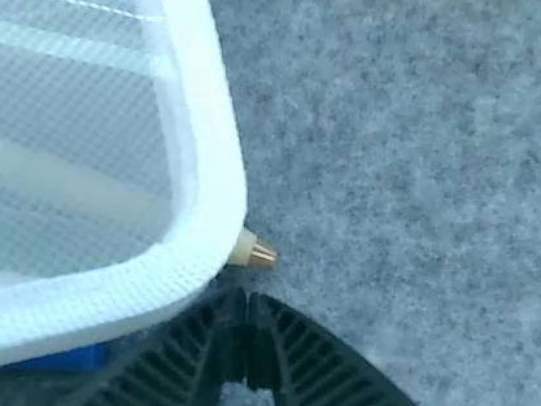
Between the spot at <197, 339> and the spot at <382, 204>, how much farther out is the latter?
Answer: 3.1cm
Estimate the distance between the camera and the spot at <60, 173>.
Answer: 12.6cm
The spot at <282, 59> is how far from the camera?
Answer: 14.6cm
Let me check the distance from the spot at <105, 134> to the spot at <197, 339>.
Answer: 4.9cm
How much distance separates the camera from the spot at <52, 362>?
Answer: 12.9cm
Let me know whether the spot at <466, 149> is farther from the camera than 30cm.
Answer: No
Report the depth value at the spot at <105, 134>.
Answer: 12.6cm
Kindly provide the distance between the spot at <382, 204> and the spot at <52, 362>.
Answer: 8.2cm
